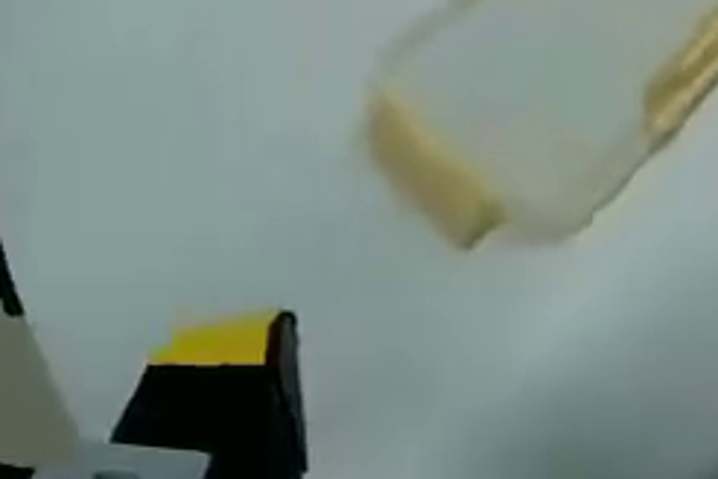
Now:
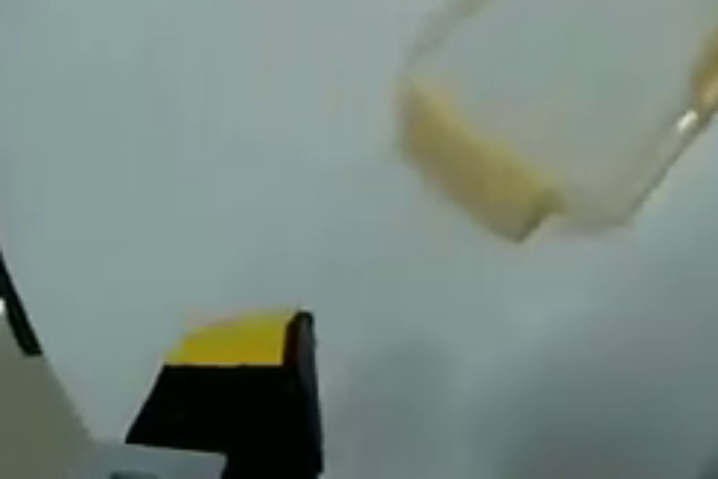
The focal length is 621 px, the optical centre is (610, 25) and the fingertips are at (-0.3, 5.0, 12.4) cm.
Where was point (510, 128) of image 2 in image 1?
[470, 140]
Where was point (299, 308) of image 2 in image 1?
[280, 308]
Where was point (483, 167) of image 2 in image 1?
[441, 177]
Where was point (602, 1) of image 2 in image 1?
[571, 21]
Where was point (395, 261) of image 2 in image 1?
[355, 260]
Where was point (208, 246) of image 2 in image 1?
[188, 237]
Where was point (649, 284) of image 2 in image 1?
[590, 298]
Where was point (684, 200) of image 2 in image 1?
[635, 217]
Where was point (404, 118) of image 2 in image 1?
[372, 125]
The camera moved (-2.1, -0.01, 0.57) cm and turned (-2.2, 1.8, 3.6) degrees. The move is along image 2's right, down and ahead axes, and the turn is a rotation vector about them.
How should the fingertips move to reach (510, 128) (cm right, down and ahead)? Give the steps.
Same point in image 1: (470, 140)
Lens distortion: small
With the camera's turn undone = (470, 140) rotated by (2.2, -1.8, -3.6) degrees = (457, 125)
Shift in x = 457 - 510 = -53 px
Pixels from centre = 457 - 610 = -153 px
Depth = (focal length * move right - pixels from centre * move ahead) / shift = (621 * (-2.1) - (-153) * 0.57) / (-53) = (-1304.1 - (-87.21)) / (-53) = -1216.89 / (-53) = 23.0 cm
Right of the camera = (x - centre x) * depth / focal length = (510 - 610) * 23.0 / 621 = -3.7 cm
Down from the camera = (y - centre y) * depth / focal length = (128 - 25) * 23.0 / 621 = 3.8 cm
From the fingertips = (right, down, depth) - fingertips = (-3.7, 3.8, 23.0) - (-0.3, 5.0, 12.4) = (-3.4, -1.2, 10.6) cm
Is that point where the fingertips would close? no
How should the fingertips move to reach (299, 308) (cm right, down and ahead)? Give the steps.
Same point in image 1: (280, 308)
Lens distortion: too large to triangulate
Depth by eye ≈ 18.2 cm
Right of the camera ≈ -10.9 cm
Down from the camera ≈ 9.9 cm
From the fingertips = (right, down, depth) - fingertips = (-10.9, 9.9, 18.2) - (-0.3, 5.0, 12.4) = (-10.6, 4.9, 5.8) cm
Is that point where the fingertips would close? no
